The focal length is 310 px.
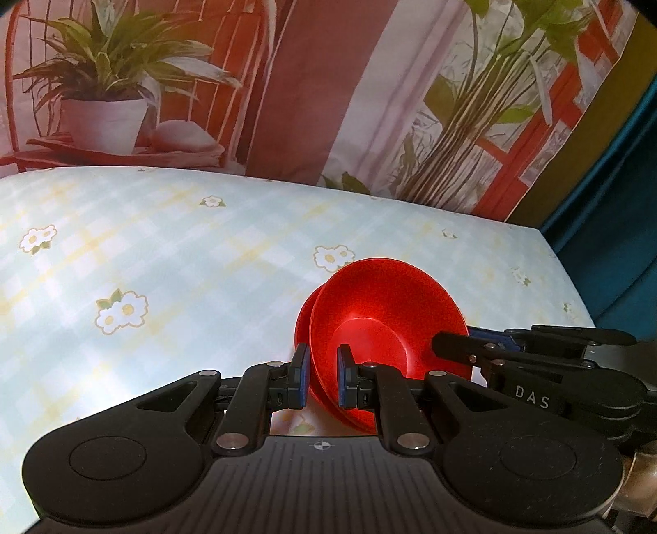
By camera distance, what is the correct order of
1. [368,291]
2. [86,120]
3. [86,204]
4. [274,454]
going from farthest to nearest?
[86,120], [86,204], [368,291], [274,454]

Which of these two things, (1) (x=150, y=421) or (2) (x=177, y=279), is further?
(2) (x=177, y=279)

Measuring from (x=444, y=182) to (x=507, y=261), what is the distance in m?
0.167

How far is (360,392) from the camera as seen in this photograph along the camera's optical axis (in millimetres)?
103

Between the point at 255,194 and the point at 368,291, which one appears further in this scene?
the point at 255,194

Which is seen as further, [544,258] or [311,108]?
[544,258]

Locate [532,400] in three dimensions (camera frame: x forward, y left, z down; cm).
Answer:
(11.4, -10.1, 5.9)

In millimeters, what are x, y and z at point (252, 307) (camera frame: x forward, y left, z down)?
(246, 58, 24)

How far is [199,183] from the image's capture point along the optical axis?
0.319 metres

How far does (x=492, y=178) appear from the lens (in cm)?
45.9

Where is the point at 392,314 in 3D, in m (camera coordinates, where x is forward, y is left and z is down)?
(0.228, -0.052, 0.028)

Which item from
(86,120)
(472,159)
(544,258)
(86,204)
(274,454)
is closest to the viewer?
(274,454)

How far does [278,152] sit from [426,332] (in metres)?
0.326

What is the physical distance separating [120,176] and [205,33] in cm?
19.3

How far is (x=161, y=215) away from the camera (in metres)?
0.272

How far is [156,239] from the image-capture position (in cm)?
25.4

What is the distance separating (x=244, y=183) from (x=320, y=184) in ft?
0.505

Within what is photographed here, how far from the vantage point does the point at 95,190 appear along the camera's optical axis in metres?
0.264

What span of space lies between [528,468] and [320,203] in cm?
34.5

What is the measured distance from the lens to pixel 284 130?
383 millimetres

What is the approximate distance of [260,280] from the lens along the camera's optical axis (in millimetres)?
265

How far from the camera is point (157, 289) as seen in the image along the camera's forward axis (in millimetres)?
226

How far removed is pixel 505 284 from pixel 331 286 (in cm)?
31.7
